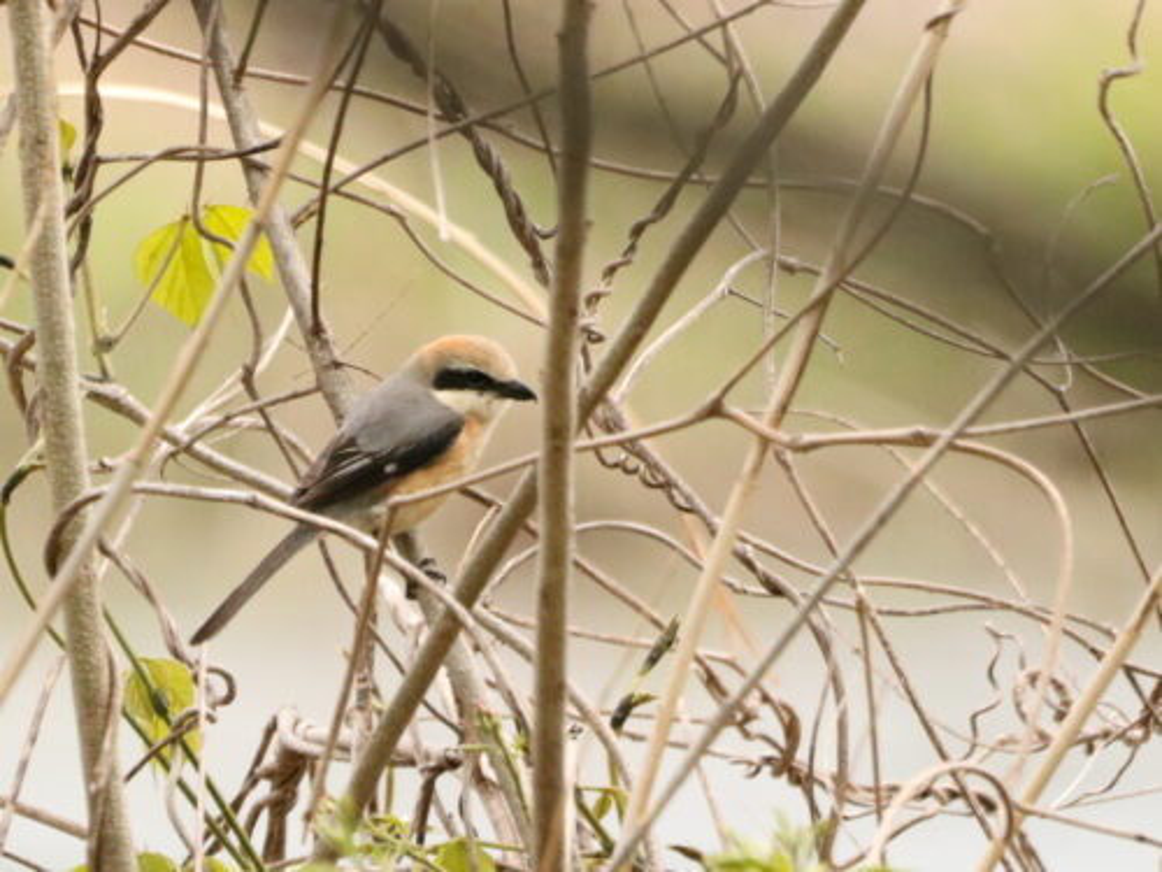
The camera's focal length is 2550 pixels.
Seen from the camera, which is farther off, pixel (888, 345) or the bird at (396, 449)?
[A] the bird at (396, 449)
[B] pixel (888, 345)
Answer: [A]
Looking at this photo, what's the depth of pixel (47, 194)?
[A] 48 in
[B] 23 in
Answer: [B]
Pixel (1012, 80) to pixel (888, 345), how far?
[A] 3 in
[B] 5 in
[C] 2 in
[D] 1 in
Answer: [A]
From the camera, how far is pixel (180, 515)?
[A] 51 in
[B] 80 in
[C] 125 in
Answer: [A]
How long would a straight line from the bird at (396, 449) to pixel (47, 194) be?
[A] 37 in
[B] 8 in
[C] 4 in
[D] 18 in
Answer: [D]
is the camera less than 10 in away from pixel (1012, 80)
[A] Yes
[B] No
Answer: [B]
